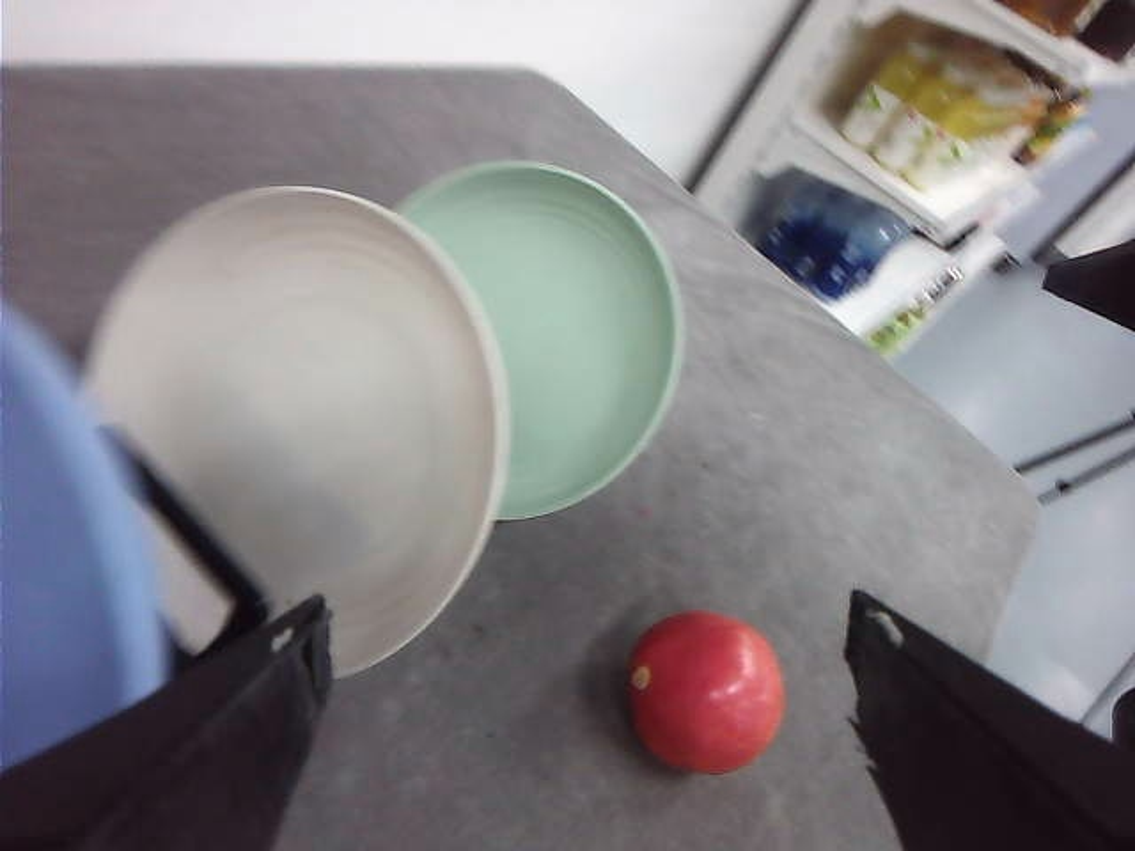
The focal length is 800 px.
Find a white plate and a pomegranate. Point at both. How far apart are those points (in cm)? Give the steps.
White plate: at (300, 417), depth ≈ 36.7 cm
Pomegranate: at (706, 692), depth ≈ 39.6 cm
Difference in the image plane ≈ 23.2 cm
Depth difference = 39.6 - 36.7 = 2.9 cm
Distance = √(difference in the image plane² + depth difference²) = √(23.2² + 2.9²) = 23.4 cm
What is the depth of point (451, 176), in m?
0.473
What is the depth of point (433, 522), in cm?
34.2
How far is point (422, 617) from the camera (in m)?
0.323
